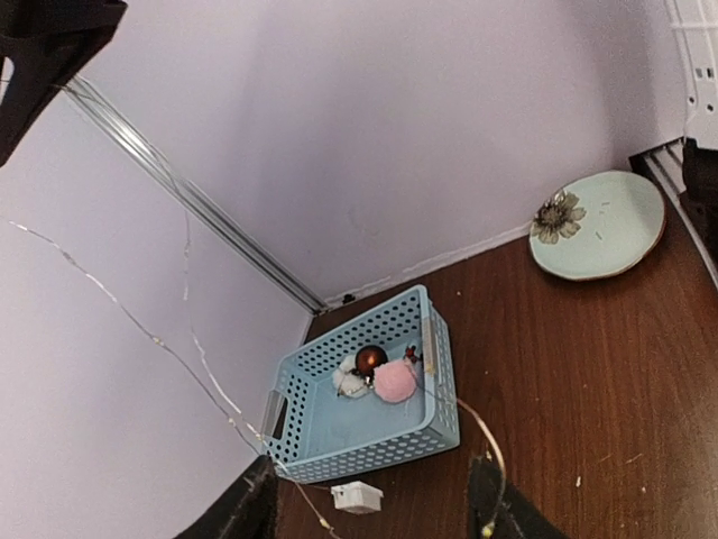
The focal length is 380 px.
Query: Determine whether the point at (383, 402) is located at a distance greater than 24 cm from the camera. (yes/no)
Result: Yes.
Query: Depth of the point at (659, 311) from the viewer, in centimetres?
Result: 32.4 cm.
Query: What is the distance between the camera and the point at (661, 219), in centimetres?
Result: 35.9 cm.
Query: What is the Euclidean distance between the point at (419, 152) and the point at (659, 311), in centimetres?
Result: 40.5 cm.
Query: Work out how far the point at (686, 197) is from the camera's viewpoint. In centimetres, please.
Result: 35.8 cm.
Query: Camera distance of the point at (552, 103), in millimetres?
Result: 451 mm.
